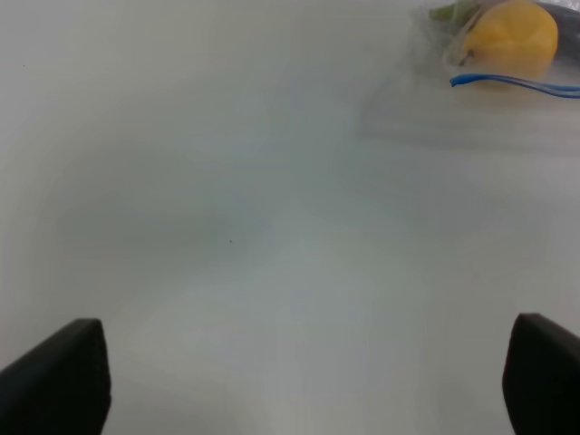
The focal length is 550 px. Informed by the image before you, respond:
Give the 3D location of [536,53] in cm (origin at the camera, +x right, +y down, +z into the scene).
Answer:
(21.8, -15.1, 50.0)

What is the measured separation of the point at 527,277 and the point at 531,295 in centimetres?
1.6

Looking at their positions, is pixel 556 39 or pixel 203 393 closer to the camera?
pixel 203 393

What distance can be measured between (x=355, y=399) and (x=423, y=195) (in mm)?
189

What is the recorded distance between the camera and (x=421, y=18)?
0.619m

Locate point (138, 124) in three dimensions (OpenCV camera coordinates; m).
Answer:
(-0.140, -0.086, 0.494)

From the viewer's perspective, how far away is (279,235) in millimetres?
438

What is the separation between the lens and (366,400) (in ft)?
1.190

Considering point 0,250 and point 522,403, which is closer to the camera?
point 522,403

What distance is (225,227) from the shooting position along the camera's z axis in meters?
0.439

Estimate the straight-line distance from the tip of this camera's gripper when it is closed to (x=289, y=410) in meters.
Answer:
0.251

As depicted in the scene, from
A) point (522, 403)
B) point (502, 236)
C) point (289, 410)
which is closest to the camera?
point (522, 403)

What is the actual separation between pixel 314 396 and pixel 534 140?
321mm

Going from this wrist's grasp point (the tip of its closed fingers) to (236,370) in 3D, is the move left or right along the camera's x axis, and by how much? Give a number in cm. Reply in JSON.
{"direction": "left", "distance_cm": 4.2}

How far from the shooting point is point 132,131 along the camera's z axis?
0.489 m

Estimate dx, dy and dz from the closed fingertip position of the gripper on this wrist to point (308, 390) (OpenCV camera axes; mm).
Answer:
(6, 82, 242)

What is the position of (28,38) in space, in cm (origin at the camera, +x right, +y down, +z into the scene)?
(-26.3, -18.0, 54.7)

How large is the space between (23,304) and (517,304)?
356mm

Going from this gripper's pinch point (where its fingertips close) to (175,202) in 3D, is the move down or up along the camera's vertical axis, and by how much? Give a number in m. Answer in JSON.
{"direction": "up", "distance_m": 0.045}

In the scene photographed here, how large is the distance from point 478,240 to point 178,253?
0.237 metres

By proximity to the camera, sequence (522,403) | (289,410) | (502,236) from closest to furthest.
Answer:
(522,403)
(289,410)
(502,236)

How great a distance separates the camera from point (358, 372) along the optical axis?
374mm

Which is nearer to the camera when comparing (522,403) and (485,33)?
(522,403)

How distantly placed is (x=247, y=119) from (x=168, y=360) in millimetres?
236

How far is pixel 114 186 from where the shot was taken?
45.5cm

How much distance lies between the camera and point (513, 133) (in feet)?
1.700

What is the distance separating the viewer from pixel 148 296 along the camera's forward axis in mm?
399
